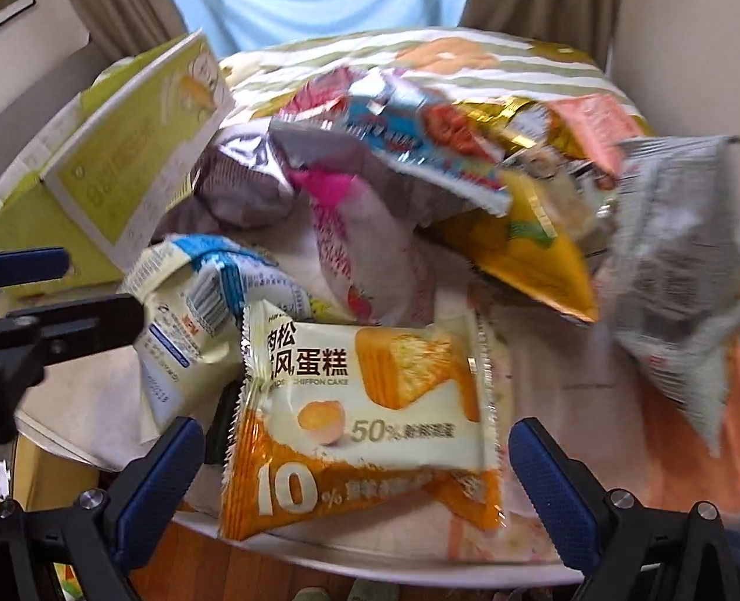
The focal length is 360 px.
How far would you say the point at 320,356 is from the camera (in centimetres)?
13.2

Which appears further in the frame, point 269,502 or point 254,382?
point 254,382

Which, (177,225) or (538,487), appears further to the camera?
(177,225)

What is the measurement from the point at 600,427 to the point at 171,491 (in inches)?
6.44

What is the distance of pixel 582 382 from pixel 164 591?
105.6 cm

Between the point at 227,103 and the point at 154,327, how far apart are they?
36.2cm

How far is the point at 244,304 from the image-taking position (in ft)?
0.517

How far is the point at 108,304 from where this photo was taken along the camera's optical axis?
0.073 m

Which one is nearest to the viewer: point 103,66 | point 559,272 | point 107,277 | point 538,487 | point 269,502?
point 538,487

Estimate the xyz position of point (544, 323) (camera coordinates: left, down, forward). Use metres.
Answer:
(-0.083, 0.010, 0.157)

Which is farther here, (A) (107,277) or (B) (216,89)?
(B) (216,89)

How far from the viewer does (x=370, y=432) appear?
0.119 metres

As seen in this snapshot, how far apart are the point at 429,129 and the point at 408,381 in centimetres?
10.8

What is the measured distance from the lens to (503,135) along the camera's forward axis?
0.222 metres

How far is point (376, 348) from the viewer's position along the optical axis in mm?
136

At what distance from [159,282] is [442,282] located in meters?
0.140

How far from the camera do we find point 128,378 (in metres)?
0.209

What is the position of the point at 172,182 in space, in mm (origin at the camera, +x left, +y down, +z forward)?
(187, -115, 294)

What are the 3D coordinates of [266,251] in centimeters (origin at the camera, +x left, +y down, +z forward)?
(7.4, -3.5, 24.9)

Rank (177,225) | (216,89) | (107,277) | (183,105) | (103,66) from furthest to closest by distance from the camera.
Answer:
(103,66)
(216,89)
(183,105)
(107,277)
(177,225)

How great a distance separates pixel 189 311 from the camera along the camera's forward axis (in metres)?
0.145

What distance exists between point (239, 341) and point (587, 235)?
17.0 centimetres

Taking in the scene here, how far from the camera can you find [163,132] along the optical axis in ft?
0.875
